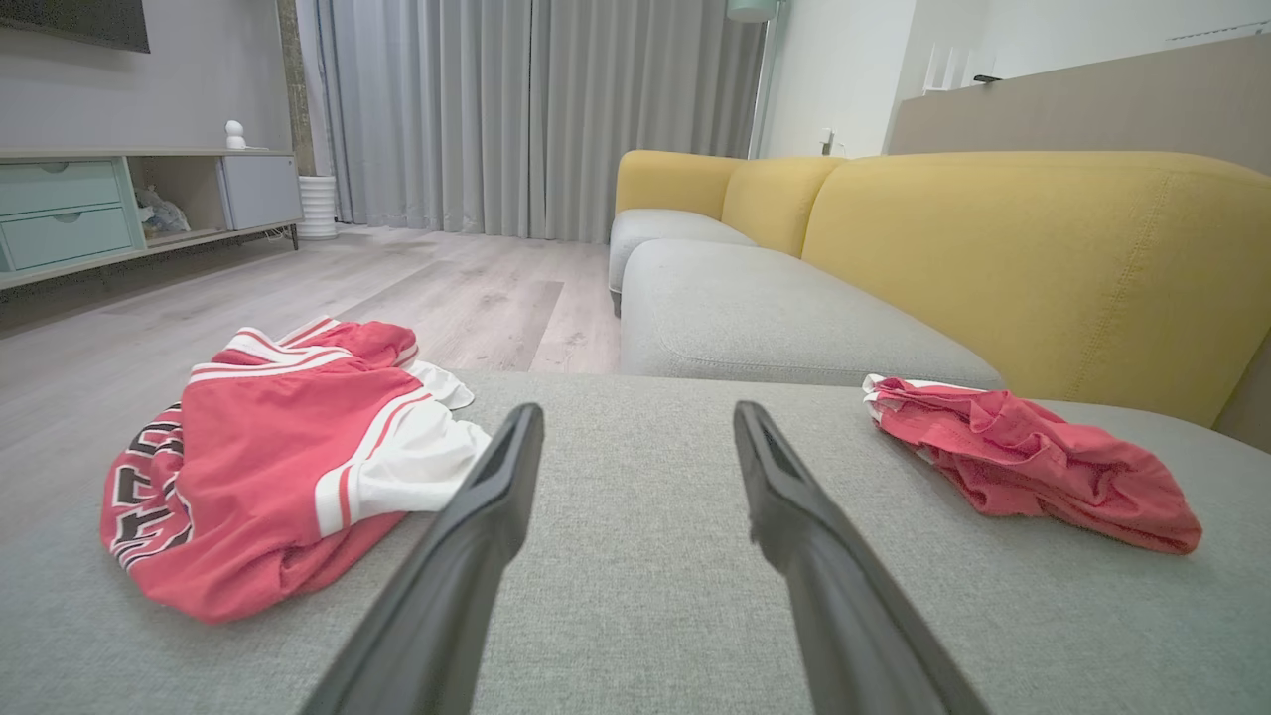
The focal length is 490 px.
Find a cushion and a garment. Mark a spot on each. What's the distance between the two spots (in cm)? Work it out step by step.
Cushion: at (735, 314), depth ≈ 78.9 cm
Garment: at (311, 443), depth ≈ 27.7 cm
Gap in the image plane ≈ 37.7 cm
Depth gap = 78.9 − 27.7 = 51.2 cm
Straight-line distance = √(gap in the image plane² + depth gap²) = √(37.7² + 51.2²) = 63.6 cm
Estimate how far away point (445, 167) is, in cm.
337.2
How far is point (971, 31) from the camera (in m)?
1.594
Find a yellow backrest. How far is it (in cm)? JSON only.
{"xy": [1078, 259], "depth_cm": 67.7}
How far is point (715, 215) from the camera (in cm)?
276.2
